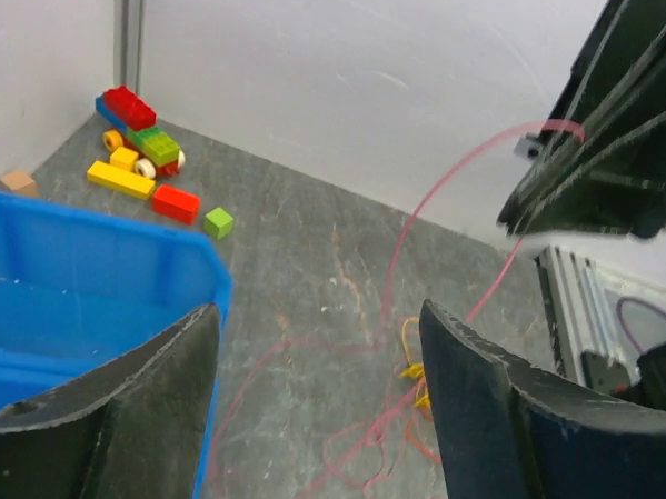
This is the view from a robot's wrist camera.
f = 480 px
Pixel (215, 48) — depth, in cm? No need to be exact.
About 67 cm
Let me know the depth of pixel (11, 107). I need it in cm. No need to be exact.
About 49 cm
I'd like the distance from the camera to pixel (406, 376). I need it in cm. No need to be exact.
About 55 cm
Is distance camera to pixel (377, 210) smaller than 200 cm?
Yes
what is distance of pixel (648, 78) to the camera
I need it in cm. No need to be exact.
About 18 cm
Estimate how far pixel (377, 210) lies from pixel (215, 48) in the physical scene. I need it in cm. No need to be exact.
About 33 cm
